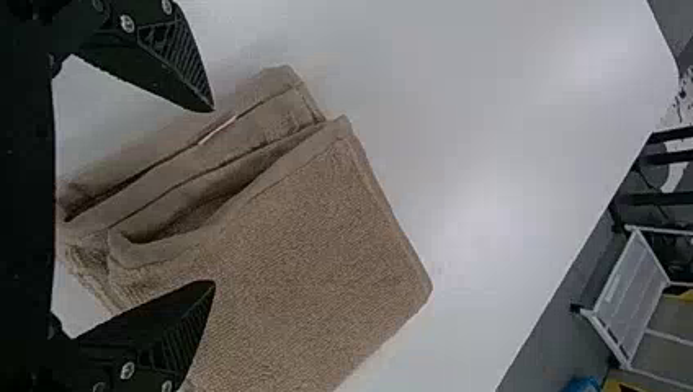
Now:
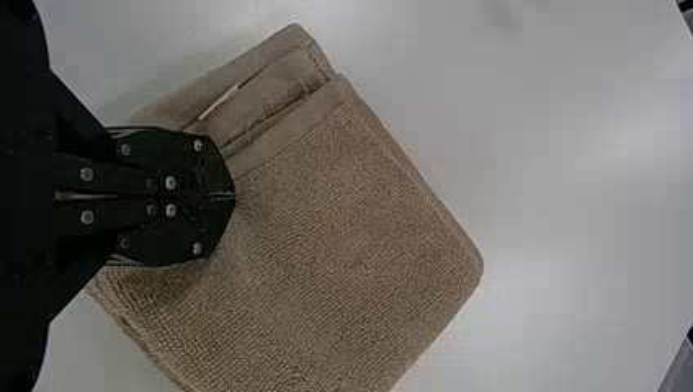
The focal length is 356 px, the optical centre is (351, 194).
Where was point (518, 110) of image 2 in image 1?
[424, 27]
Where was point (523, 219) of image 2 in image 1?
[433, 133]
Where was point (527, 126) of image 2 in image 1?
[434, 43]
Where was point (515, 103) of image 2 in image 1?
[421, 21]
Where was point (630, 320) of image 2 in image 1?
[542, 217]
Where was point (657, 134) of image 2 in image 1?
[573, 43]
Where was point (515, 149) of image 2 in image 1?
[422, 66]
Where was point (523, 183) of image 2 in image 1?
[432, 99]
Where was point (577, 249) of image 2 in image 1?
[489, 156]
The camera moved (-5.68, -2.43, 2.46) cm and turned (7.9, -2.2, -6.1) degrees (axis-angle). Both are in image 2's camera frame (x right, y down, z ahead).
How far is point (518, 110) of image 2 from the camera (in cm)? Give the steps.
Match in image 1: (424, 27)
Lens distortion: small
Without the rotation = (424, 27) rotated by (-7.9, 2.2, 6.1) degrees = (448, 91)
Parallax in x = 448 - 518 = -70 px
Pixels from centre = 448 - 351 = 97 px
Depth = (focal length × move right - pixels from centre × move ahead) / parallax = (356 × (-5.68) - 97 × 2.46) / (-70) = (-2022.08 - 238.62) / (-70) = -2260.7 / (-70) = 32.3 cm
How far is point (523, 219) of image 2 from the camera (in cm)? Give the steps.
Match in image 1: (433, 133)
Lens distortion: small
Without the rotation = (433, 133) rotated by (-7.9, 2.2, 6.1) degrees = (450, 192)
Parallax in x = 450 - 523 = -73 px
Pixels from centre = 450 - 351 = 99 px
Depth = (focal length × move right - pixels from centre × move ahead) / parallax = (356 × (-5.68) - 99 × 2.46) / (-73) = (-2022.08 - 243.54) / (-73) = -2265.62 / (-73) = 31.0 cm
